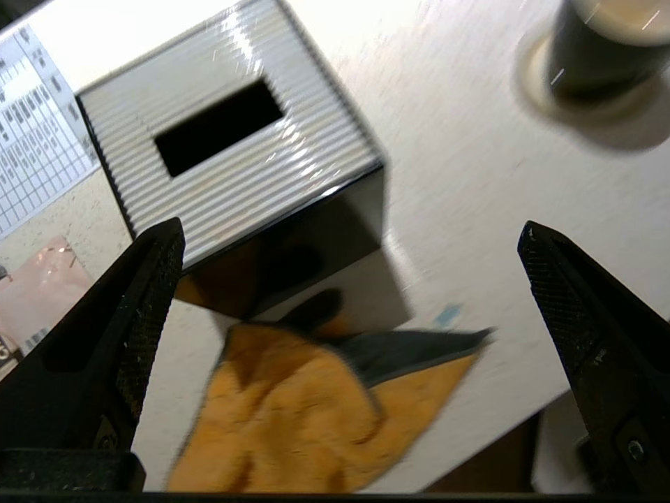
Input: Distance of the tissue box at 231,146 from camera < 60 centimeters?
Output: Yes
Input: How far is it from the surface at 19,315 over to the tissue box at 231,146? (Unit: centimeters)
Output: 26.8 centimeters
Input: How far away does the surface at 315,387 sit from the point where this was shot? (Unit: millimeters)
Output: 324 millimeters
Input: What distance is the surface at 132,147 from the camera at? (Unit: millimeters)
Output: 244 millimeters
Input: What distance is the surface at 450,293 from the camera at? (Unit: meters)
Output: 0.362 meters
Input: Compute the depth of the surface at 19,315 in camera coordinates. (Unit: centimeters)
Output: 37.5 centimeters
